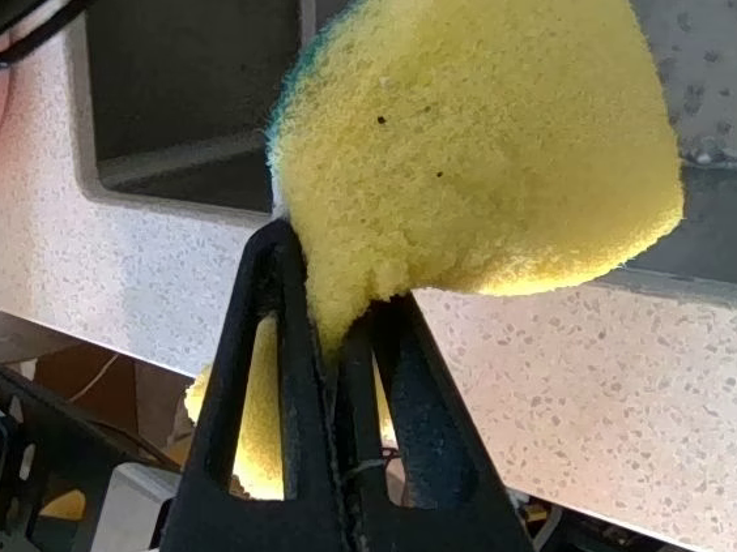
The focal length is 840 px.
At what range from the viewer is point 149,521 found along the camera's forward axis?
1.795 feet

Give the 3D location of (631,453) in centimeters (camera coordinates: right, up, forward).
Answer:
(9.9, -6.9, 34.4)

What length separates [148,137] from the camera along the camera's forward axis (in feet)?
1.823

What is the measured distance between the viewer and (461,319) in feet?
1.220

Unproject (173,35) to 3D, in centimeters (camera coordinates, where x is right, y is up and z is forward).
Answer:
(-13.5, 16.5, 56.6)

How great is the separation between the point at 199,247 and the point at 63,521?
0.282 m

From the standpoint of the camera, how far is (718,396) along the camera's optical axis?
1.053 ft

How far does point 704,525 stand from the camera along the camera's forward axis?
13.14 inches

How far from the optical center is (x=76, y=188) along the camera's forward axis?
1.694 ft

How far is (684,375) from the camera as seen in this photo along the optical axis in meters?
0.327

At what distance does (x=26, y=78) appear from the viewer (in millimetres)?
526

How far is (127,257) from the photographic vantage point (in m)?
0.500

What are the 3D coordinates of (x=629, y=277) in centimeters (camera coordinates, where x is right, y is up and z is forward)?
(9.5, -0.1, 33.6)
